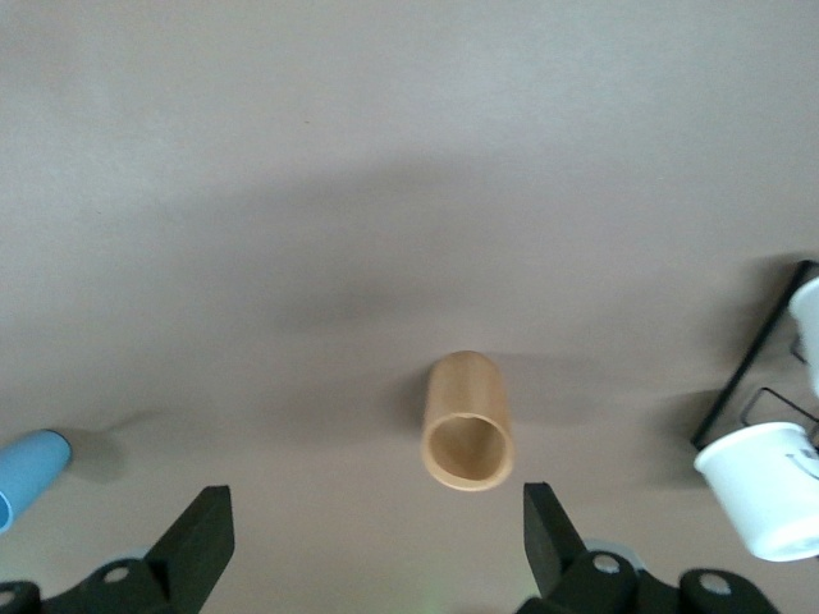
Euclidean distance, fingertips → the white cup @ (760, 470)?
15.7 inches

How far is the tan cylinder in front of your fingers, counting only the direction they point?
12.4 inches

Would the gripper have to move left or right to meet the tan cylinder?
right

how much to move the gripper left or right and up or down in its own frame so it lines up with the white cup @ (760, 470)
12.0 inches right / 4.1 inches down

